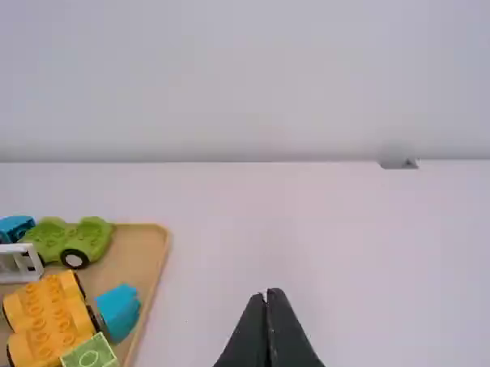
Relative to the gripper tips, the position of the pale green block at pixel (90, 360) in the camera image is lower.
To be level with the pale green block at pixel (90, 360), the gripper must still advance 0.09 m.
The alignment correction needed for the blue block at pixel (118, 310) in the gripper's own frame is 0.13 m to the left and 0.14 m down.
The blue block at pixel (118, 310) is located 0.22 m from the end effector's fingertips.
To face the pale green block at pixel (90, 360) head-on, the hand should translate 0.14 m to the left and 0.15 m down.
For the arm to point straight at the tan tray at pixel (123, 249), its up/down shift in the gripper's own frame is 0.15 m down.
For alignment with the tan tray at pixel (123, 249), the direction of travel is left.
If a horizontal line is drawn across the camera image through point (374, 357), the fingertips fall above it.
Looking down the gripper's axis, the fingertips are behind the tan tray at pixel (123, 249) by 0.24 m.
